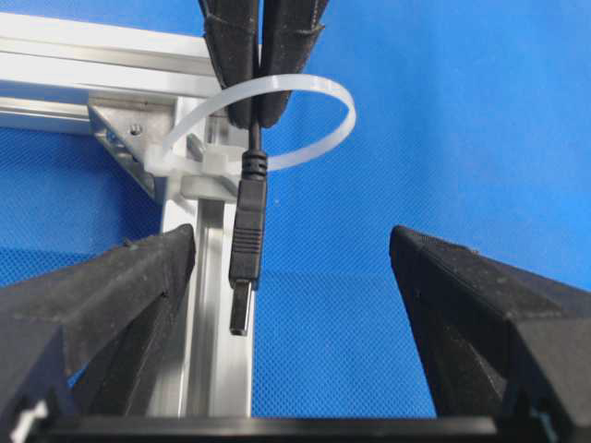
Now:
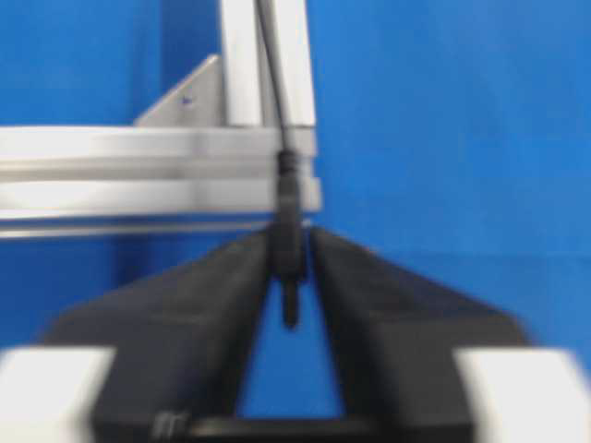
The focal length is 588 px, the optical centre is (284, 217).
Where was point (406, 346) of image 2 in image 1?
on the gripper
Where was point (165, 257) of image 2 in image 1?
out of view
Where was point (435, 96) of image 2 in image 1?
out of view
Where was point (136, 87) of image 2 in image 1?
out of view
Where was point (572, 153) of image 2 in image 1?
out of view
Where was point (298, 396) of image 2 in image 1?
out of view
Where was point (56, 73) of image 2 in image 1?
out of view
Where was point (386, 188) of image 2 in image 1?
out of view
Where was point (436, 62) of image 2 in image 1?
out of view
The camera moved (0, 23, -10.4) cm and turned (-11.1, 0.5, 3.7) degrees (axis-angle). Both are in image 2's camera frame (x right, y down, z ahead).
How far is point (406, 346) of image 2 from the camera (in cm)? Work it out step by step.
Same point in image 1: it moves with the camera, so can't triangulate
Depth ≈ 7.1 cm
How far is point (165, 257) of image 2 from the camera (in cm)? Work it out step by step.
Same point in image 1: out of view, so can't triangulate
Depth ≈ 19.4 cm
